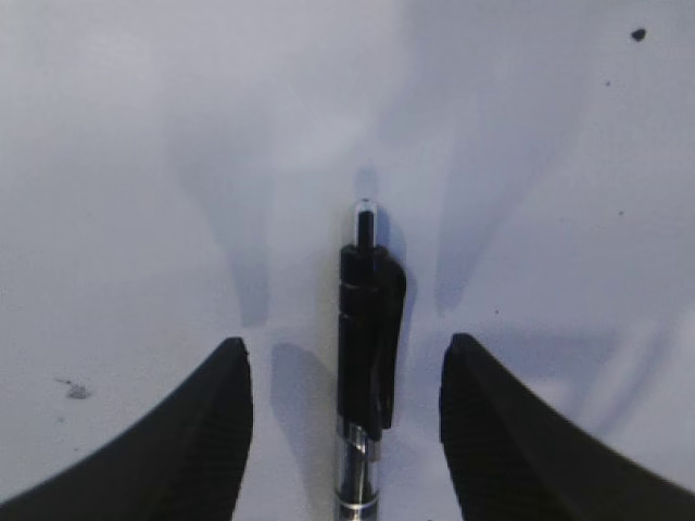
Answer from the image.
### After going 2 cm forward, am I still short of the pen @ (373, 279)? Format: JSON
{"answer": false}

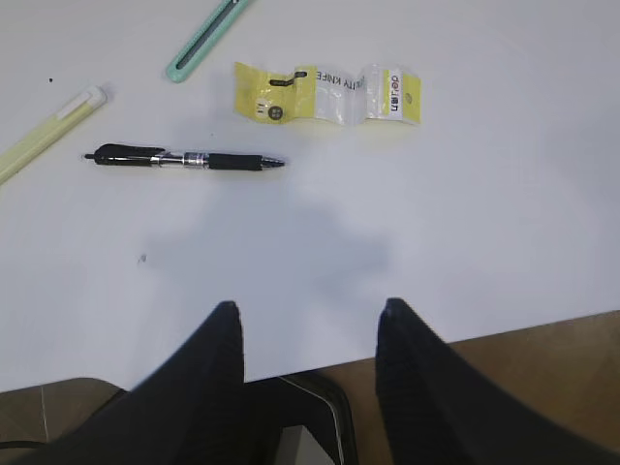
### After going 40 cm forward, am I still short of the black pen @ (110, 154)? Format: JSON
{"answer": false}

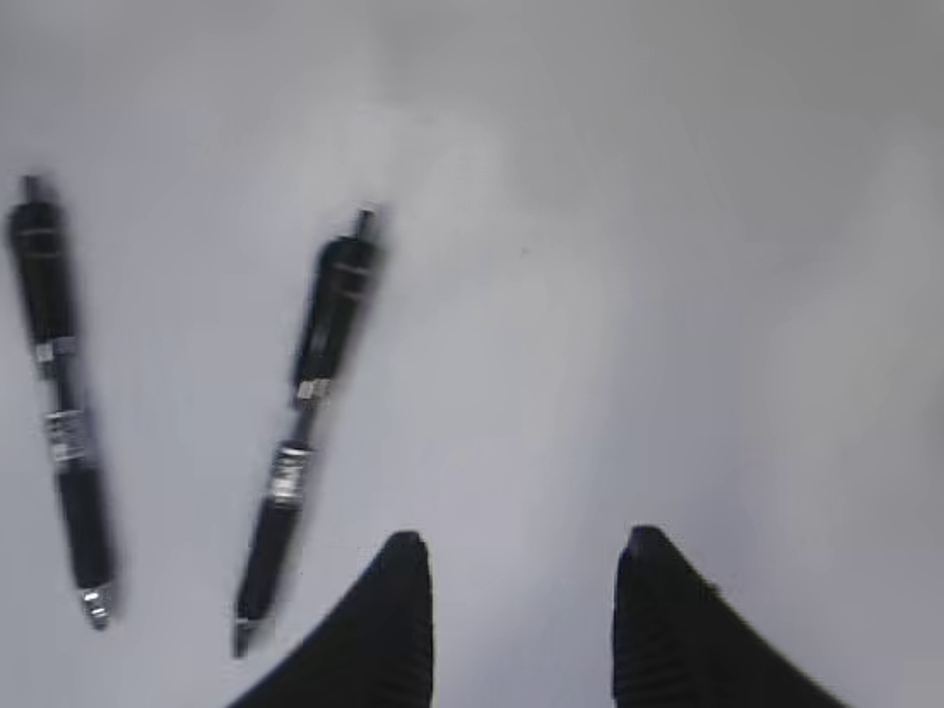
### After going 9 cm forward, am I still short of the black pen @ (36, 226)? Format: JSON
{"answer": true}

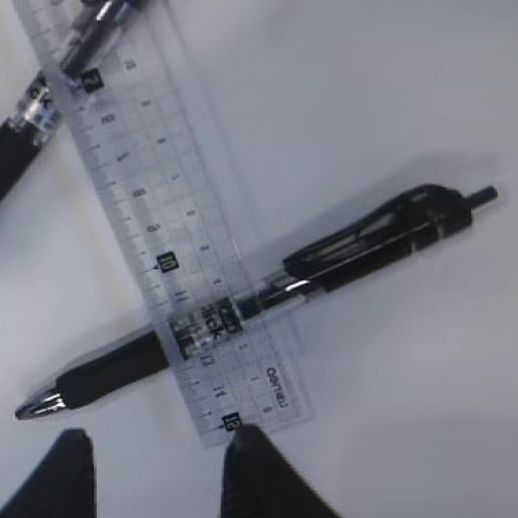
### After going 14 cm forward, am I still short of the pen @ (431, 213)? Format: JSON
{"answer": false}

